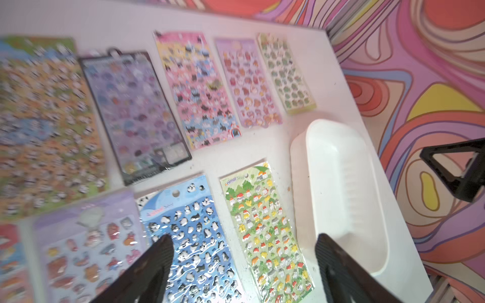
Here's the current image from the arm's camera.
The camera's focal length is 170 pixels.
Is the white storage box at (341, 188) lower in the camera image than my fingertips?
No.
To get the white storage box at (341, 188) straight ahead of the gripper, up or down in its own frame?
Down.
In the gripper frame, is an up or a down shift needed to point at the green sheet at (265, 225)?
Down.
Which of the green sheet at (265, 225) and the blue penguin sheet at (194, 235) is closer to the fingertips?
The blue penguin sheet.
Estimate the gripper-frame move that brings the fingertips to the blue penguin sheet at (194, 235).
Left 2.7 inches, down 5.0 inches and forward 4.0 inches.
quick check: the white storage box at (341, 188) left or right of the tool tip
Right.
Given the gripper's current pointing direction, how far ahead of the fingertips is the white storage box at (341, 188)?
9.3 inches.
